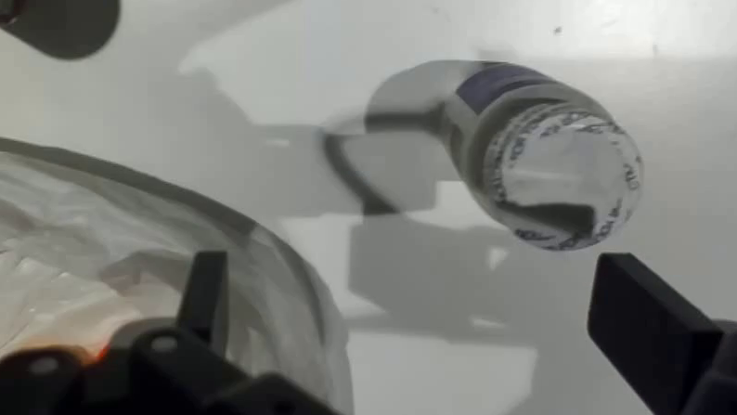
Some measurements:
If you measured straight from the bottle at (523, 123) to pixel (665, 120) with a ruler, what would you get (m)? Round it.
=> Approximately 0.11 meters.
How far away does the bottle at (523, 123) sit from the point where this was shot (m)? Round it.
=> The bottle at (523, 123) sits about 0.19 meters away.
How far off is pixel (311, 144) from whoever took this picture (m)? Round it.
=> I'd say 0.28 meters.
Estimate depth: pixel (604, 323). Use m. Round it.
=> Maybe 0.16 meters.
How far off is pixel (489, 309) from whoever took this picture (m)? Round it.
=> Somewhere near 0.30 meters.
